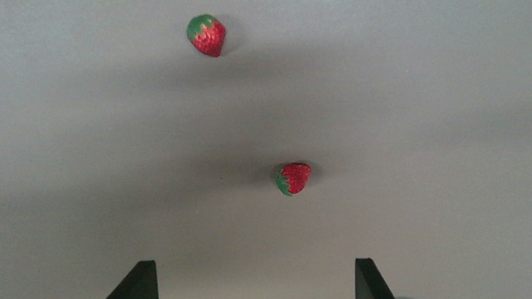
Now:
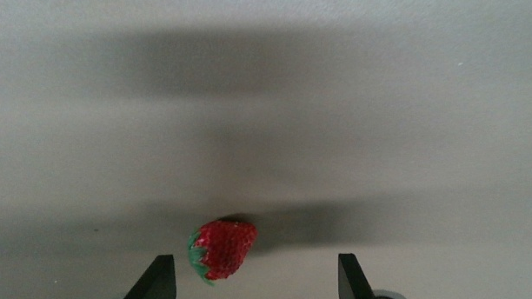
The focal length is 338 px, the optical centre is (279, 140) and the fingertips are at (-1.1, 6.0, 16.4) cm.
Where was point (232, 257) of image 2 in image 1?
[300, 181]
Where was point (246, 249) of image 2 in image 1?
[307, 177]
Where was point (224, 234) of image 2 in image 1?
[295, 169]
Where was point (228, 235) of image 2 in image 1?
[297, 170]
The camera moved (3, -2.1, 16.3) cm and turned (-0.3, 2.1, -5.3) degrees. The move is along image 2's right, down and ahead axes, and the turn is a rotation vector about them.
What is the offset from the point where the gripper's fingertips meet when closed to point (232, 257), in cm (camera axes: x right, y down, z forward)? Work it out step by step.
In image 1: (300, 181)
Lens distortion: small
Corrected for the turn = (300, 181) rotated by (0.3, -2.1, 5.3) degrees = (284, 180)
Shift in y = 180 - 257 = -77 px
Pixels from centre = 180 - 140 = 40 px
Depth = (focal length * move down - pixels from centre * move ahead) / shift = (338 * (-2.1) - 40 * 16.3) / (-77) = (-709.8 - 652) / (-77) = -1361.8 / (-77) = 17.7 cm
Right of the camera = (x - centre x) * depth / focal length = (232 - 279) * 17.7 / 338 = -2.5 cm
Down from the camera = (y - centre y) * depth / focal length = (257 - 140) * 17.7 / 338 = 6.1 cm
Offset = (right, down, depth) - fingertips = (-2.5, 6.1, 17.7) - (-1.1, 6.0, 16.4) = (-1.4, 0.1, 1.3) cm
Would the fingertips close on that exact spot? maybe
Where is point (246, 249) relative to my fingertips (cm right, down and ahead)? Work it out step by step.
In image 1: (307, 177)
Lens distortion: small
Corrected for the turn = (307, 177) rotated by (0.3, -2.1, 5.3) degrees = (291, 177)
Shift in y = 177 - 249 = -72 px
Pixels from centre = 177 - 140 = 37 px
Depth = (focal length * move down - pixels from centre * move ahead) / shift = (338 * (-2.1) - 37 * 16.3) / (-72) = (-709.8 - 603.1) / (-72) = -1312.9 / (-72) = 18.2 cm
Right of the camera = (x - centre x) * depth / focal length = (246 - 279) * 18.2 / 338 = -1.8 cm
Down from the camera = (y - centre y) * depth / focal length = (249 - 140) * 18.2 / 338 = 5.9 cm
Offset = (right, down, depth) - fingertips = (-1.8, 5.9, 18.2) - (-1.1, 6.0, 16.4) = (-0.7, -0.1, 1.8) cm
Would the fingertips close on that exact spot? no
